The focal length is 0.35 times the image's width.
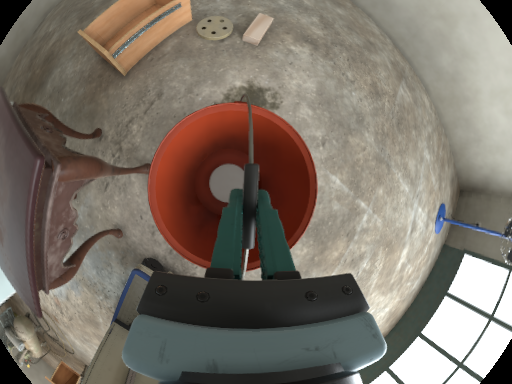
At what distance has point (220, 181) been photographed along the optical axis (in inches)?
18.88

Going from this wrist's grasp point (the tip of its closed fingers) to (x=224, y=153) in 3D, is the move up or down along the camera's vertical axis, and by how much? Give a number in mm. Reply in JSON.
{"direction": "up", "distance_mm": 120}

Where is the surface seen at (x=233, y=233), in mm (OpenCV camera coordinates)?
(-13, 24, 100)

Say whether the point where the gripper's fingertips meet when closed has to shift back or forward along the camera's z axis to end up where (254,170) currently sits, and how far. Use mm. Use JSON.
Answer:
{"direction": "back", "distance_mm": 32}

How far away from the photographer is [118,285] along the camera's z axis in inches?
23.44

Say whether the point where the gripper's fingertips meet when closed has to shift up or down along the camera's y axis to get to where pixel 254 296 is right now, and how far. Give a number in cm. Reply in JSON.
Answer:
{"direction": "down", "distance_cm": 3.0}

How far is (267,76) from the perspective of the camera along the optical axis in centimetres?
63.8

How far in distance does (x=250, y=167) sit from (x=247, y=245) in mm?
63

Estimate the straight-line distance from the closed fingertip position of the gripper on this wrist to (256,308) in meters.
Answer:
0.125

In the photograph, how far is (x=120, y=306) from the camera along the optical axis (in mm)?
458

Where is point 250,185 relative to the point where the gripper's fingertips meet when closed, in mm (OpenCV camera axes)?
(3, -10, -32)

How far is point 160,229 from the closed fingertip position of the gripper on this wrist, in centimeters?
17.7

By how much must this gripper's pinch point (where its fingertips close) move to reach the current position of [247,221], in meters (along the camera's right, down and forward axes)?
(0.000, 0.018, -0.029)

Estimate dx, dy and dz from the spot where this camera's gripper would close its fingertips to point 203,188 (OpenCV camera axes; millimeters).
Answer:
(-150, -15, 347)

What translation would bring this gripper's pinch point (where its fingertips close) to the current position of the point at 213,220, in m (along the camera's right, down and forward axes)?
(-0.108, 0.072, 0.300)

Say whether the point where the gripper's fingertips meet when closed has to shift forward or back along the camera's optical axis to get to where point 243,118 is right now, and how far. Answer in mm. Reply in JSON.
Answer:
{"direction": "forward", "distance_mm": 125}

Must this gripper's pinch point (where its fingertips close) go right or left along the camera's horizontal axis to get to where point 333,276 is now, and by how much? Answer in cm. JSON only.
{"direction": "right", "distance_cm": 3.8}

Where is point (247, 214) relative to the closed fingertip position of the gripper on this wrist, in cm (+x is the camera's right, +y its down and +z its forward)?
(0.0, 1.3, -3.0)
